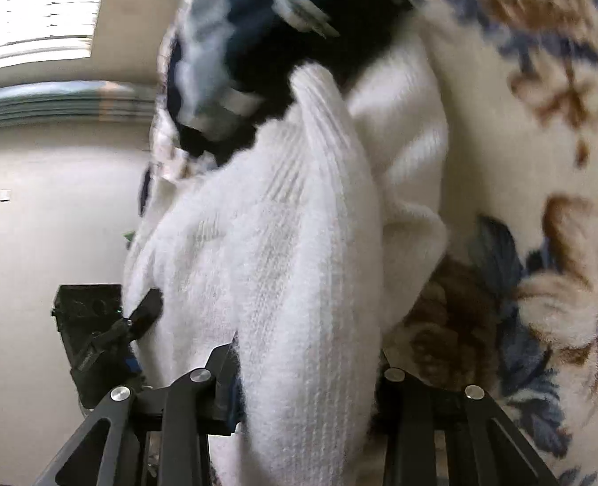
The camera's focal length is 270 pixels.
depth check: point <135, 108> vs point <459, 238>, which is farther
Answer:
Point <135, 108>
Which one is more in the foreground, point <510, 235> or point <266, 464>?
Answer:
Point <266, 464>
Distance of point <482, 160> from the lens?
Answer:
13.0 cm
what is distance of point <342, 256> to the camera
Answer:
7.9 cm
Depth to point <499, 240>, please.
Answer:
12.3 cm
